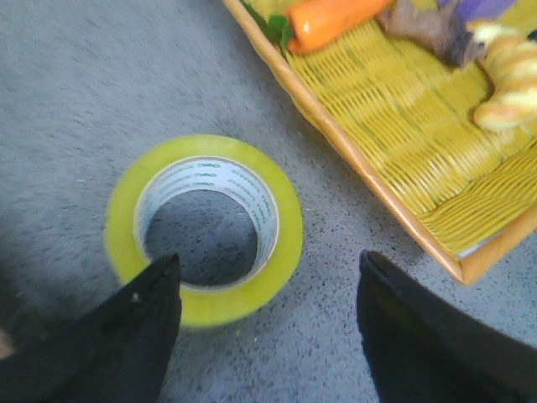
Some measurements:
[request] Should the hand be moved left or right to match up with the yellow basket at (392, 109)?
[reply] Right.
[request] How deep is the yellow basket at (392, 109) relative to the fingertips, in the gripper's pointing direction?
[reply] 24.0 centimetres.
